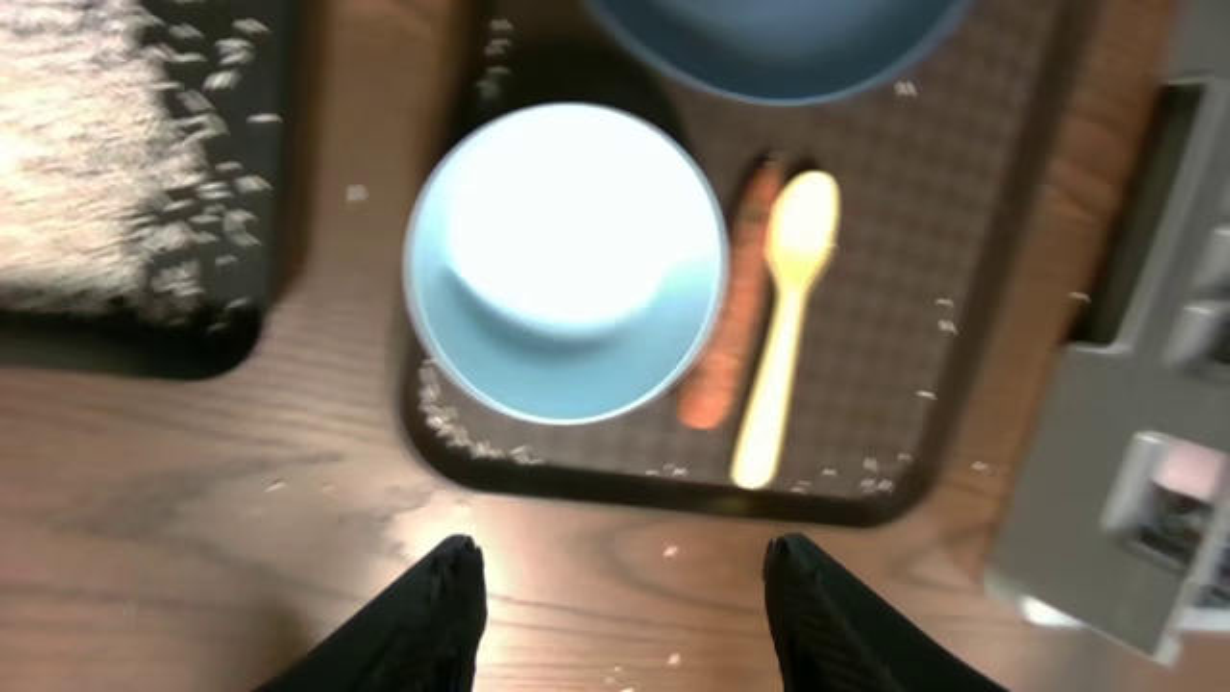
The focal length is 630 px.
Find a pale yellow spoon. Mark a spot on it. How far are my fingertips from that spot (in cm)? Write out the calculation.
Where the fingertips would meet: pixel (613, 568), depth ≈ 9.5 cm
Pale yellow spoon: pixel (804, 214), depth ≈ 29.1 cm
Ahead = object depth - fingertip depth = 29.1 - 9.5 = 19.6 cm
Right of the fingertips ≈ 8.7 cm
Down from the fingertips ≈ -9.6 cm
Distance = sqrt(ahead^2 + right^2 + down^2) = sqrt(19.6^2 + 8.7^2 + (-9.6)^2) = 23.5 cm
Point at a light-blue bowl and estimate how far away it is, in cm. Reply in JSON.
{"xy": [565, 314], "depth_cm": 28.2}
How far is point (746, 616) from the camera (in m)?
0.35
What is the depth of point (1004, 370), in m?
0.36
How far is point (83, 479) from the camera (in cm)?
24.8
